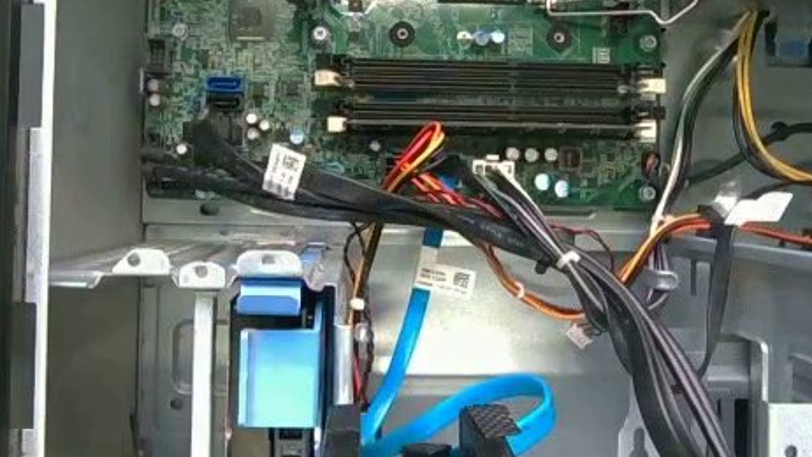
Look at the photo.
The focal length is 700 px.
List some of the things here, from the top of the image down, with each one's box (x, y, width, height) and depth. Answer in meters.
- black RAM module: [315, 54, 346, 44]; 0.322 m
- black RAM module: [327, 100, 337, 39]; 0.324 m
- blue plastic latch: [236, 278, 66, 38]; 0.181 m
- blue plastic latch: [237, 306, 88, 123]; 0.187 m

